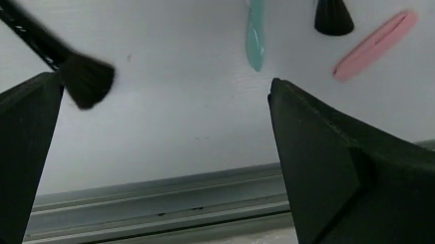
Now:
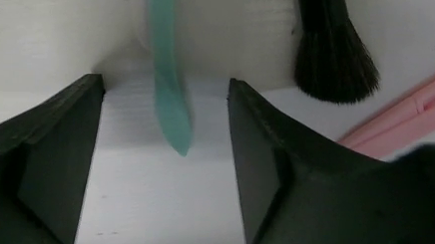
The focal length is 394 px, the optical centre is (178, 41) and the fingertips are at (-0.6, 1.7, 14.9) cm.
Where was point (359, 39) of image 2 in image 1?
[344, 5]
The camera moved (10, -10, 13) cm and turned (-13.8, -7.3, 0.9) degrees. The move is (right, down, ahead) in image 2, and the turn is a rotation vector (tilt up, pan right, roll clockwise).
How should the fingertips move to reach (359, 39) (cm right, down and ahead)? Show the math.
Same point in image 1: (344, 5)
Lens distortion: small
With the camera's turn undone = (344, 5) rotated by (13.8, 7.3, -0.9) degrees = (417, -104)
Shift in y = -104 − 39 = -143 px
Pixels from centre = -104 − 41 = -145 px
Depth = (focal length × move down − pixels from centre × move ahead) / shift = (394 × (-10) − (-145) × 13) / (-143) = (-3940 − (-1885)) / (-143) = -2055 / (-143) = 14.4 cm
Right of the camera = (x − centre x) × depth / focal length = (359 − 178) × 14.4 / 394 = 6.6 cm
Down from the camera = (y − centre y) × depth / focal length = (39 − 41) × 14.4 / 394 = -0.1 cm
Offset = (right, down, depth) − fingertips = (6.6, -0.1, 14.4) − (-0.6, 1.7, 14.9) = (7.2, -1.8, -0.5) cm
Between the fingers? no
